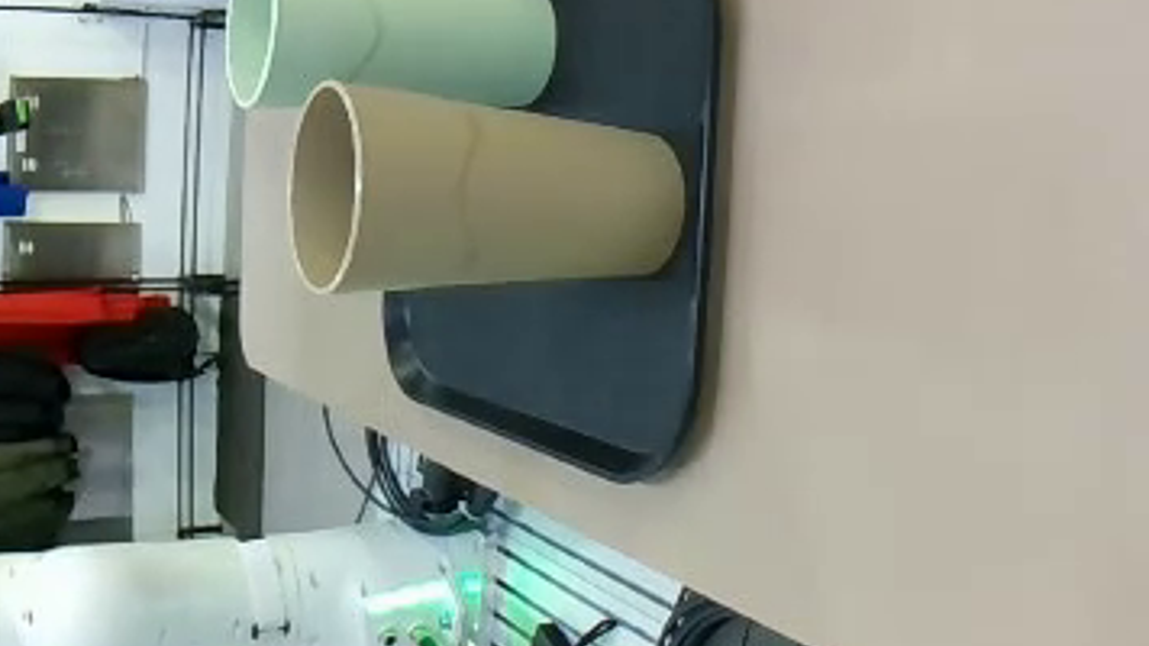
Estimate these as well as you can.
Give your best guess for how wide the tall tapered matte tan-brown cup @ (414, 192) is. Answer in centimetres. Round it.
7 cm or so.
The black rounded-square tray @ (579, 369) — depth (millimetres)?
Approximately 588 mm.
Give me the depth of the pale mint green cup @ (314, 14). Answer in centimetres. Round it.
Depth: 52 cm.
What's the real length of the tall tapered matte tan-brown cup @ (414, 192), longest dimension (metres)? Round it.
I make the tall tapered matte tan-brown cup @ (414, 192) about 0.17 m.
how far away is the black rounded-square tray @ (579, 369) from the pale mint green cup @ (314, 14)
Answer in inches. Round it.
That's roughly 9 in.
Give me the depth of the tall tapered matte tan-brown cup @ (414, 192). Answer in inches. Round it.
Somewhere near 17 in.
